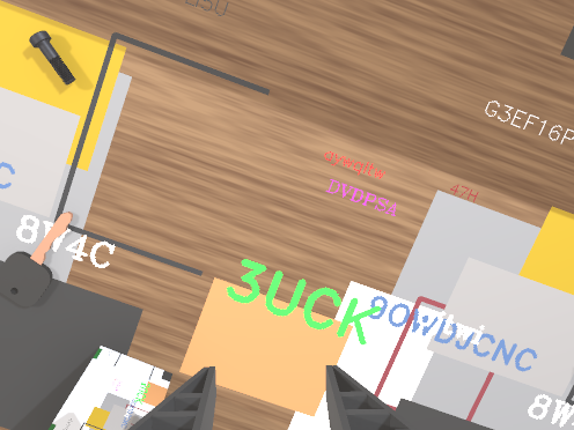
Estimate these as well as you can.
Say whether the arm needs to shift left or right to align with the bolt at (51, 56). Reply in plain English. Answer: Measured against the claw, the bolt at (51, 56) lies left.
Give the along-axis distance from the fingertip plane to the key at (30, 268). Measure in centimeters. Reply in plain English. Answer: Counting only the direction the gripper points, the key at (30, 268) is ahead of the jaw tips by 12.0cm.
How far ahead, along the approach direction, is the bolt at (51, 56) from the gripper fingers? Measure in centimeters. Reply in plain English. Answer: The forward offset of the bolt at (51, 56) from the gripper's fingertips along the gripper's pointing direction is 11.8cm.
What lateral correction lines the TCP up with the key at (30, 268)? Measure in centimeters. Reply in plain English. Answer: The side-to-side move that centers the gripper on the key at (30, 268) is 12.6cm to the left.
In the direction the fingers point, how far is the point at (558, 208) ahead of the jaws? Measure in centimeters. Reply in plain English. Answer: The approach depth from the fingertips to the point at (558, 208) is about 12.2cm.
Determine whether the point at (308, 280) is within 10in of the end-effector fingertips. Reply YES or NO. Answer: YES
